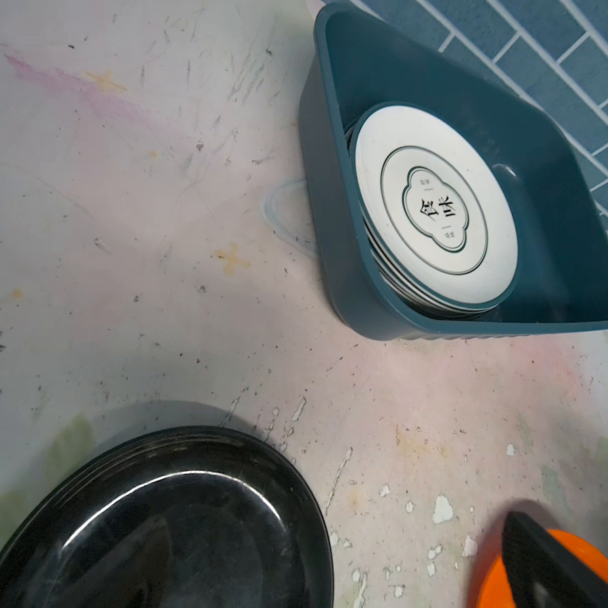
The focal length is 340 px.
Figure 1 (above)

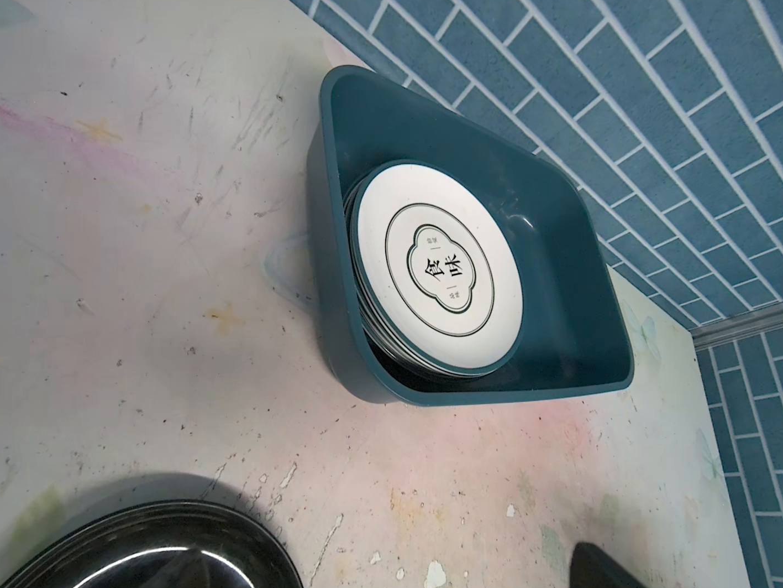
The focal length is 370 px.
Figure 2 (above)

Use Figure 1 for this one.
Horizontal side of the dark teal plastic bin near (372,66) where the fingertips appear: left
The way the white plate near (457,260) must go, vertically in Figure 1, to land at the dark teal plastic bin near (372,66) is up.
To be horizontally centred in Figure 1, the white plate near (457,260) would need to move left.
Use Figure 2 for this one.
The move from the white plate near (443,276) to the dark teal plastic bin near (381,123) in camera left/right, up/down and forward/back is 0.052 metres left, 0.130 metres up and 0.023 metres forward.
